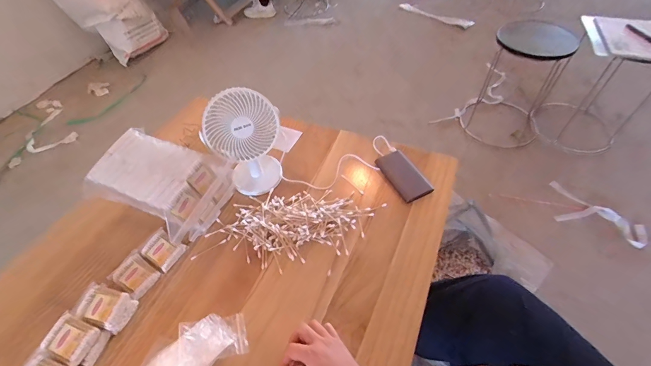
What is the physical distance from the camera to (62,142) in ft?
5.404

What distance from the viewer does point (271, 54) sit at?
2.019m

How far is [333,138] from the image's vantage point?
830mm

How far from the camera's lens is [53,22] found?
184.1 cm

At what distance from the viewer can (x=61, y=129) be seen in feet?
5.601

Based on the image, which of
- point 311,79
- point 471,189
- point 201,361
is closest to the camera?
point 201,361

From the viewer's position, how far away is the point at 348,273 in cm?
59.5

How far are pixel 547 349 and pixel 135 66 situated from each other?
96.34 inches

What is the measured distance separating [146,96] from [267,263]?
5.639 feet

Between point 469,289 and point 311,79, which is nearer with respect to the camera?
point 469,289

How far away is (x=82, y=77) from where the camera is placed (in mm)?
1993

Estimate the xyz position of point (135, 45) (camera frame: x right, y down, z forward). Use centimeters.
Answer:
(-119.6, -86.7, 202.0)

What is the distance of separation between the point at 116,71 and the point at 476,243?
7.458 ft

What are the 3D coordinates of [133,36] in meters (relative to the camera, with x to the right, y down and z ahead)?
(-1.202, -0.919, 2.007)

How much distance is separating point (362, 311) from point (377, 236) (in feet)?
0.499

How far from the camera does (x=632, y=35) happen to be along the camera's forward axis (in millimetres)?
1144

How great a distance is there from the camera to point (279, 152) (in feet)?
2.596

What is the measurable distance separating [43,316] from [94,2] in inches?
78.00

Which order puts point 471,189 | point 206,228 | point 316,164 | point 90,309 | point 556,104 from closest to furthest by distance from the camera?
point 90,309 → point 206,228 → point 316,164 → point 471,189 → point 556,104

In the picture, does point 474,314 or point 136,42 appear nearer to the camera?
point 474,314

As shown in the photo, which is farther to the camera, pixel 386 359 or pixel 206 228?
pixel 206 228

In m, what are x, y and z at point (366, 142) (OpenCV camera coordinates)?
(0.102, -0.101, 0.804)

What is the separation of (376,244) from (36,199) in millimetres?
1577
